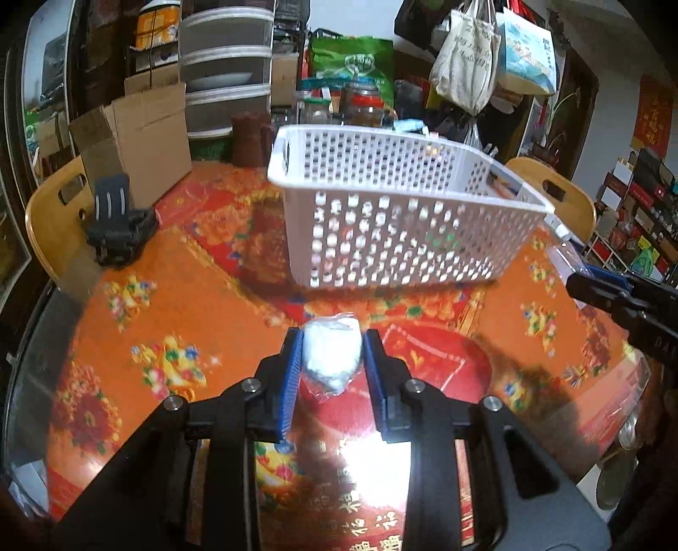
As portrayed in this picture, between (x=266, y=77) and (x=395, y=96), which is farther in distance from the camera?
(x=395, y=96)

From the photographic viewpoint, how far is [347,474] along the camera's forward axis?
0.159 metres

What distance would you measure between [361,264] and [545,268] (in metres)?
0.397

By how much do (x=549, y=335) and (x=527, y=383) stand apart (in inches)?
4.07

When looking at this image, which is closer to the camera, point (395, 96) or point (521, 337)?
point (521, 337)

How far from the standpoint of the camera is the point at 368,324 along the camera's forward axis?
0.892 ft

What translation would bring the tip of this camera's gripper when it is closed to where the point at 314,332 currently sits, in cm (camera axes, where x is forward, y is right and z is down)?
(-1.0, -0.8, -0.5)

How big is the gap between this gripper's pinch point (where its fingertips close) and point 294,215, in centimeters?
11.9

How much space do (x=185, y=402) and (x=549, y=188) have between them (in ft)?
3.641

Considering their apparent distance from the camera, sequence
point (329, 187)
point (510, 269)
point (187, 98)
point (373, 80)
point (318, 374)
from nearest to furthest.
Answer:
point (318, 374)
point (329, 187)
point (510, 269)
point (187, 98)
point (373, 80)

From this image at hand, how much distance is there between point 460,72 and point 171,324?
1151mm

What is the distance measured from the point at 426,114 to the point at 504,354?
4.099 ft

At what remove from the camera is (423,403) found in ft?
0.223

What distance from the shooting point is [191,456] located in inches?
2.09

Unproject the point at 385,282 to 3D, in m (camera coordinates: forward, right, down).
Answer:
(0.286, 0.060, 0.014)

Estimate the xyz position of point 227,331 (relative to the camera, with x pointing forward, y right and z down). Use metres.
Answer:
(0.250, -0.107, 0.064)

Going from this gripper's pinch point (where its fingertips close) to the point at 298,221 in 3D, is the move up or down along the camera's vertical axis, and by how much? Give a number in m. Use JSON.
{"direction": "up", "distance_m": 0.075}

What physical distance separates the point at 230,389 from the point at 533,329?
36.7 centimetres

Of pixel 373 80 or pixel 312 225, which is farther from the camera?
pixel 373 80

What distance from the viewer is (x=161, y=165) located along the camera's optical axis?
419 mm

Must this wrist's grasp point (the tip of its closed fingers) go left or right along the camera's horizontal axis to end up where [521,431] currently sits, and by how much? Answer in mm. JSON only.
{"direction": "right", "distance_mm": 55}

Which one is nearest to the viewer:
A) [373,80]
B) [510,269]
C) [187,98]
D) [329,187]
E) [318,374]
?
[318,374]

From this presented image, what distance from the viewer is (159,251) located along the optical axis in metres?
0.329

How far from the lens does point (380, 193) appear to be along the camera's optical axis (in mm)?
199

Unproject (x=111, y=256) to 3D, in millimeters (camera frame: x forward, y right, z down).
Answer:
(287, -328, -19)

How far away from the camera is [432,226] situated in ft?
0.752

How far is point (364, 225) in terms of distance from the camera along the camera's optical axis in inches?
8.91
